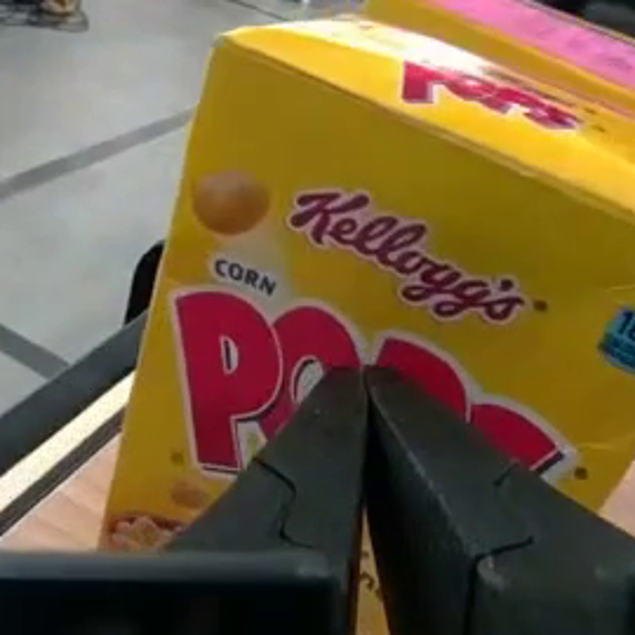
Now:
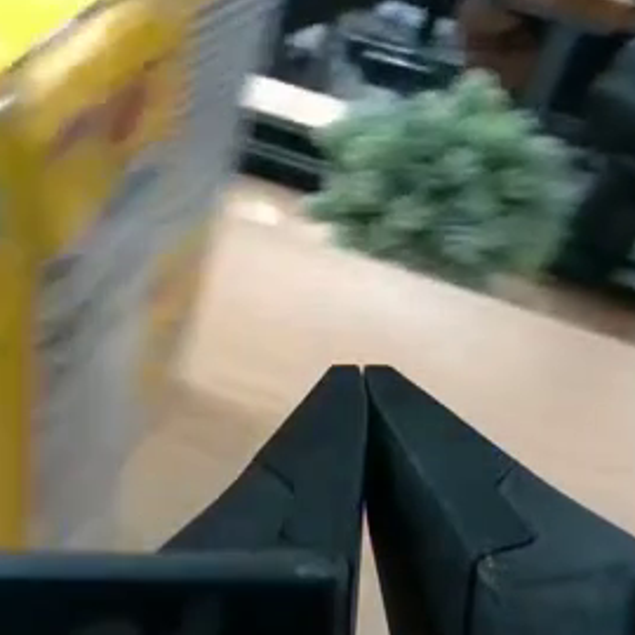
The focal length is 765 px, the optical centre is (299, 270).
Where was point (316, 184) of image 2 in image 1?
hidden
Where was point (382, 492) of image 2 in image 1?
on the gripper
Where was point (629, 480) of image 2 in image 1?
out of view
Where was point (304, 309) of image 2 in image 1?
hidden
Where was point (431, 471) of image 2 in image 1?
on the gripper
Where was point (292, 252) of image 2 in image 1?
hidden
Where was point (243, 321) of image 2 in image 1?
hidden
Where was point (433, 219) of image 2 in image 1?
out of view
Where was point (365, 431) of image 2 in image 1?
on the gripper
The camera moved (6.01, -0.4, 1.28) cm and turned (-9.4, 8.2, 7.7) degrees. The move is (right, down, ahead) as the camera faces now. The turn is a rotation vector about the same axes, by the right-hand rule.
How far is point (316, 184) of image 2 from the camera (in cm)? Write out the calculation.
Match in image 1: hidden, so can't triangulate
Estimated depth ≈ 58.6 cm
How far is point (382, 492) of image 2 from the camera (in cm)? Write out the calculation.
Match in image 1: it moves with the camera, so can't triangulate
Estimated depth ≈ 8.6 cm
